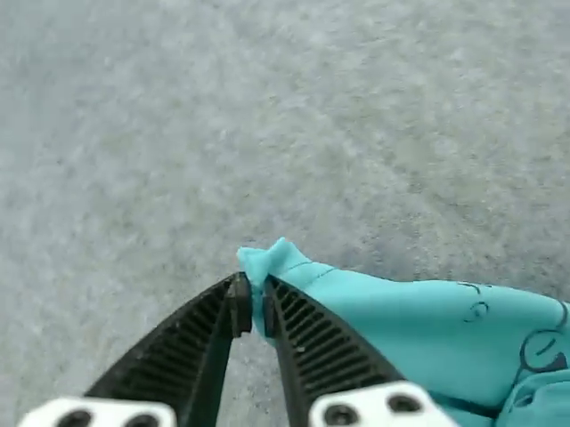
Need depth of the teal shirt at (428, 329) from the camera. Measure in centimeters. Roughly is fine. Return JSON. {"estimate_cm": 15}
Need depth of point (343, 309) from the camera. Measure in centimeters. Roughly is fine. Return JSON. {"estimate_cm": 15}
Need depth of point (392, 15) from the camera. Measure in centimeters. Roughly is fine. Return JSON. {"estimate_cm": 26}
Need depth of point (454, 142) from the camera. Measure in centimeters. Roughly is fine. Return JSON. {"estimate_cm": 24}
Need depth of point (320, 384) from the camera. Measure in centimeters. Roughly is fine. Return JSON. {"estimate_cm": 8}
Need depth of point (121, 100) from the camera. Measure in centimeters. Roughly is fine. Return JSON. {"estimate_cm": 26}
